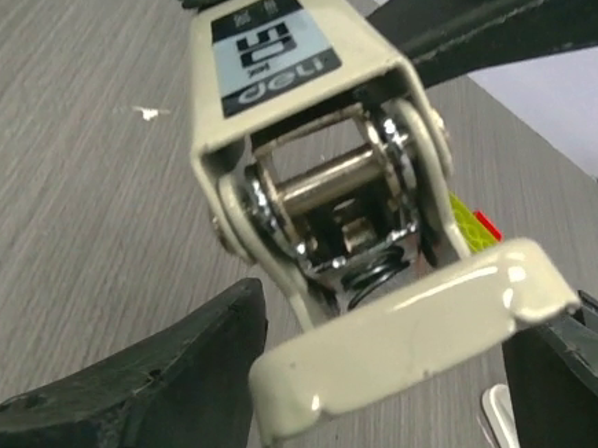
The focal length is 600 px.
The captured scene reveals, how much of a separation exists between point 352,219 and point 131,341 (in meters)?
0.223

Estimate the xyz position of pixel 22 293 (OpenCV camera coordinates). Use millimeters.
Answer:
(-113, 29, 268)

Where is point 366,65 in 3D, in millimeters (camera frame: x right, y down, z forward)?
(9, -20, 74)

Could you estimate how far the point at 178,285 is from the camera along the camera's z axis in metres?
0.312

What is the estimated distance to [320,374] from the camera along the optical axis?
0.071 meters

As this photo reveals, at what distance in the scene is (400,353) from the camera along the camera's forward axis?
2.72 inches

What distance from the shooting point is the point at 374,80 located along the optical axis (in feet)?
0.250

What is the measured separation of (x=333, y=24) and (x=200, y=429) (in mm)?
69

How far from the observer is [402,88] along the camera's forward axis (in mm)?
76

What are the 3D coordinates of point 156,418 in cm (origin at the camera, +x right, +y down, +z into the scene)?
(-1.9, 2.7, 8.6)

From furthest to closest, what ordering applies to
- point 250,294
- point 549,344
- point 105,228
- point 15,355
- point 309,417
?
1. point 105,228
2. point 15,355
3. point 250,294
4. point 549,344
5. point 309,417

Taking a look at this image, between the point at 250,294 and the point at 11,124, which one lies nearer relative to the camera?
the point at 250,294

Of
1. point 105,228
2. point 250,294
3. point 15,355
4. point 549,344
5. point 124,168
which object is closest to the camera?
point 549,344

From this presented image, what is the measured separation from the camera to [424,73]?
108 millimetres

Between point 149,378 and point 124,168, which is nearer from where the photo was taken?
point 149,378

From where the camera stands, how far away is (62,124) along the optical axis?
32.3 centimetres

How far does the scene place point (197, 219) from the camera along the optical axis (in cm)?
34.0

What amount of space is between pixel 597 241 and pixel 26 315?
1.981 ft

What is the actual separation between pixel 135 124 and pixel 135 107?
1.2 cm

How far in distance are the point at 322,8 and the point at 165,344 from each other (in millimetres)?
61

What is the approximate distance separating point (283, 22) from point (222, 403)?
7.1cm

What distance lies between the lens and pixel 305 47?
0.083 metres

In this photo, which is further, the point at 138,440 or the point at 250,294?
the point at 250,294
